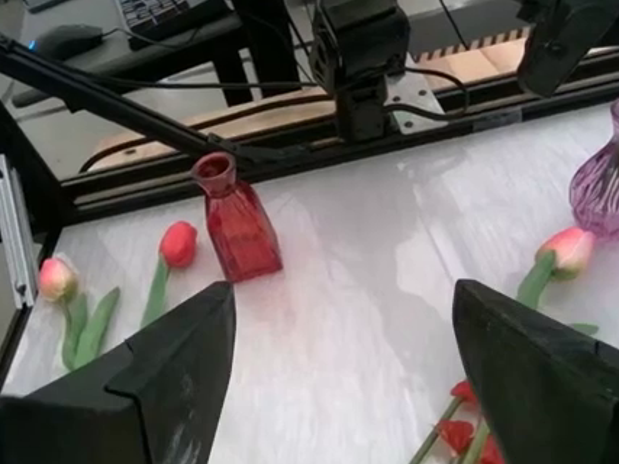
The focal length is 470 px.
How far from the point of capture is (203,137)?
1.577ft

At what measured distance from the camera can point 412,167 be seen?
486mm

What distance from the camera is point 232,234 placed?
1.280 feet

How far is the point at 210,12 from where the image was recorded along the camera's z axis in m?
0.68

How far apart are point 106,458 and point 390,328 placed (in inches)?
12.96

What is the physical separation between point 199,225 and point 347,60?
0.22m

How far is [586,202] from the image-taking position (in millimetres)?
364

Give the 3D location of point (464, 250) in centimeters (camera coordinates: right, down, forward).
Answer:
(13.2, 1.5, 40.2)

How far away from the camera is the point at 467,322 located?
9.9cm

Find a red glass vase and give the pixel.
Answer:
[235,221]

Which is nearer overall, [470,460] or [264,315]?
[470,460]

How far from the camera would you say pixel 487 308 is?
0.09 metres

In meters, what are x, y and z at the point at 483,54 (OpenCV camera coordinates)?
(0.225, -0.230, 0.603)

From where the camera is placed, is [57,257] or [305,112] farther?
[305,112]

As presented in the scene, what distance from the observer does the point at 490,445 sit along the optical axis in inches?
10.79

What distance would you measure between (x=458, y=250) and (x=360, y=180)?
13.2 cm

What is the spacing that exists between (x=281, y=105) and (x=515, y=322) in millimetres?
542

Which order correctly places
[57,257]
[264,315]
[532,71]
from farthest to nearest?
[57,257], [264,315], [532,71]
